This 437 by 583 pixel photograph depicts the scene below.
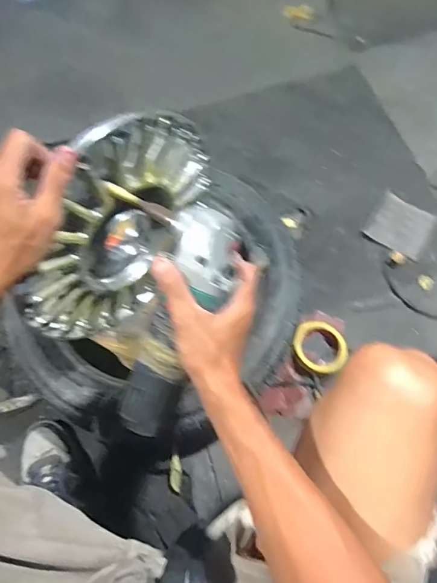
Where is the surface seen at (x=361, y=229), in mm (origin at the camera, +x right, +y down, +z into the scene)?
(302, -132, 893)

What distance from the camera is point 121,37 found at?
1.34 m

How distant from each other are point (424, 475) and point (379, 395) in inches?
2.89

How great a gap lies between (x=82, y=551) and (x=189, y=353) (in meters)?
0.25

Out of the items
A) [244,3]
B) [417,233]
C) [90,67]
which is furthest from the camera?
[244,3]

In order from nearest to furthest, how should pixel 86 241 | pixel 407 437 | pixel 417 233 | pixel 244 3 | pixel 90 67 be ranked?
pixel 407 437 → pixel 86 241 → pixel 417 233 → pixel 90 67 → pixel 244 3

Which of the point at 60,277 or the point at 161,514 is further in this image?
the point at 161,514

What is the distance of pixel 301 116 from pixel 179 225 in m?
0.70

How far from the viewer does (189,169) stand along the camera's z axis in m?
0.55

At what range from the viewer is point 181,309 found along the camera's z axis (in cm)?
38.0

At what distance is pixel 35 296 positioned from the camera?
18.01 inches

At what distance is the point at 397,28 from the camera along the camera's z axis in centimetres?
107.2

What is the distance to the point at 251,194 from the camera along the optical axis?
794mm

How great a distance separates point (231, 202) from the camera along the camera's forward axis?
75.7 centimetres

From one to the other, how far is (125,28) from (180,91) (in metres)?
0.26

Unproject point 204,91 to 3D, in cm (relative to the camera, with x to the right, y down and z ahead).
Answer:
(-5.2, -73.7, 155.2)

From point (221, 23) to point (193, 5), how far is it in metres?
0.12

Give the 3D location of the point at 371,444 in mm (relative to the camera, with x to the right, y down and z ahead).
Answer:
(134, 134, 371)

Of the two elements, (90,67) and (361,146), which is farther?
(90,67)

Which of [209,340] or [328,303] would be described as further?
[328,303]

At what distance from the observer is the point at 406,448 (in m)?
0.36

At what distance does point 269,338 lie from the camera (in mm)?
668

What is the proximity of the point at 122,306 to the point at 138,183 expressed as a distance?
0.23 metres
